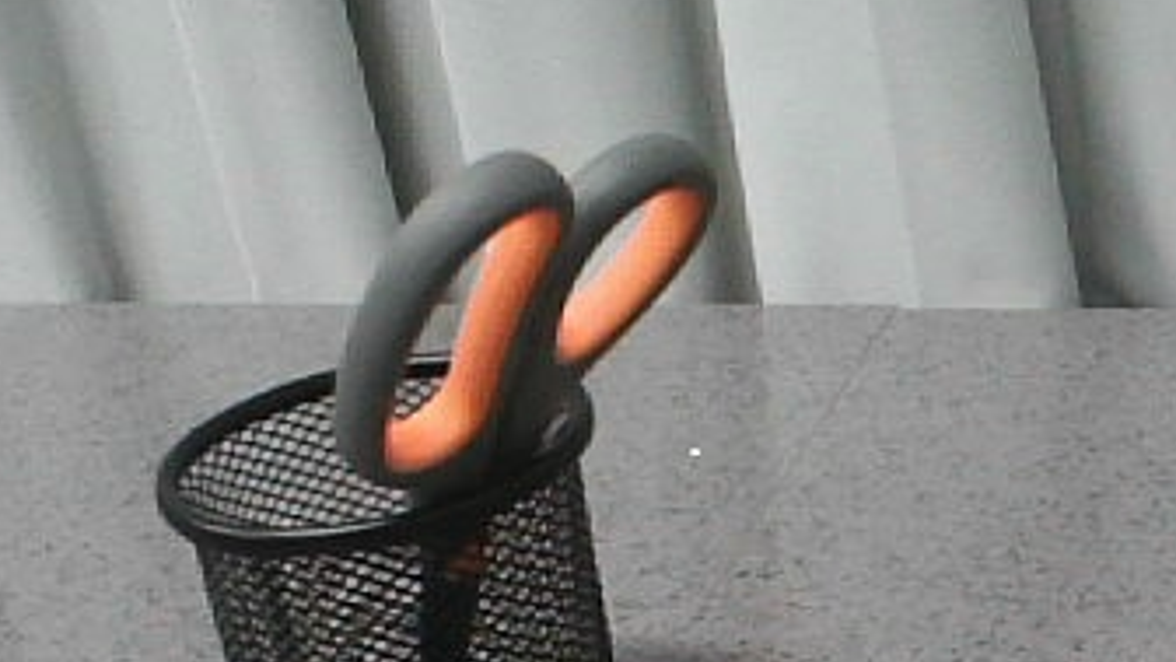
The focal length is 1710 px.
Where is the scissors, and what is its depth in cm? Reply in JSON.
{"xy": [530, 338], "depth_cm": 29.5}
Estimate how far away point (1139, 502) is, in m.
0.51
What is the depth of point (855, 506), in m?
0.52
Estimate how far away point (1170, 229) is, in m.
0.67
